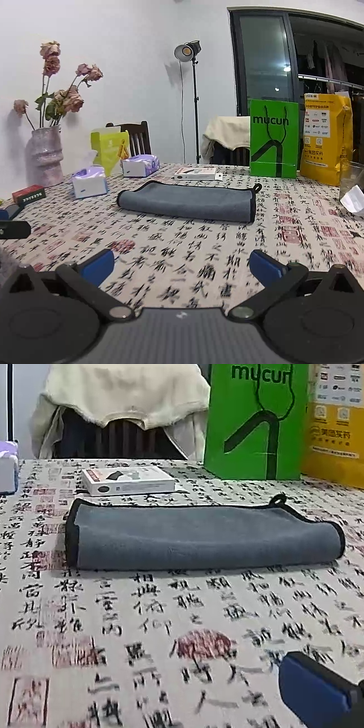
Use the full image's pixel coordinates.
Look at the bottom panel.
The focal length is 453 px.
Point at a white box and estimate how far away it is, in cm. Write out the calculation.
Position in the image: (128, 481)
Edge pixels: (82, 482), (174, 478)
Size in pixels = √((174 - 82)² + (482 - 478)²) = 92 px
Physical size ≈ 14.5 cm
Depth = focal length × physical size / size in pixels = 453 × 14.5 / 92 = 71.4 cm
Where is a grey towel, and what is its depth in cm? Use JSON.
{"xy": [203, 533], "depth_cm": 48.0}
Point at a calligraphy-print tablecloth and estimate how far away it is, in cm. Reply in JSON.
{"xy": [139, 656], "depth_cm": 30.8}
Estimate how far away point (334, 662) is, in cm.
30.1
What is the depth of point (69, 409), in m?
1.526
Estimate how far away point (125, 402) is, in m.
1.580
